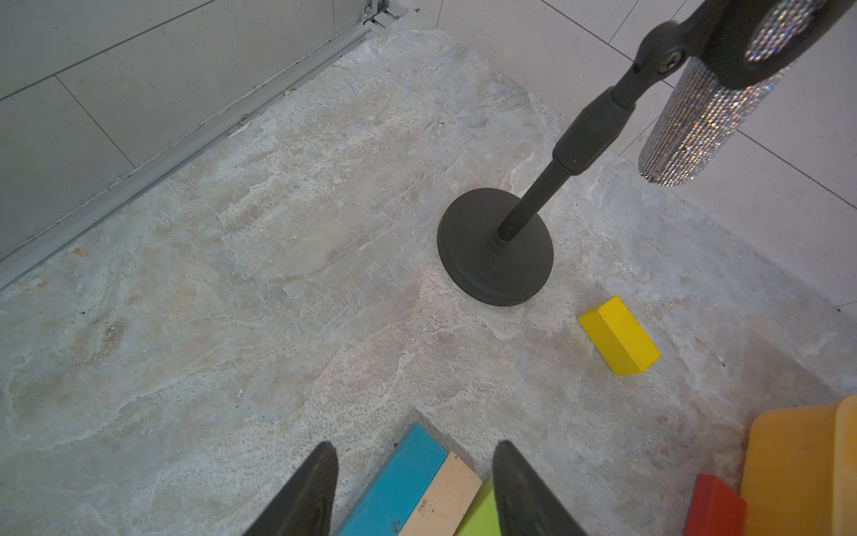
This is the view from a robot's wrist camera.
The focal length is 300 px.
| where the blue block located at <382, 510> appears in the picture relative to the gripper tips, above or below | below |
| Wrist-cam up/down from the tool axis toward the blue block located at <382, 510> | down |
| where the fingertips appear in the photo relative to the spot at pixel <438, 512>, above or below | above |
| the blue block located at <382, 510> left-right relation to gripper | left |
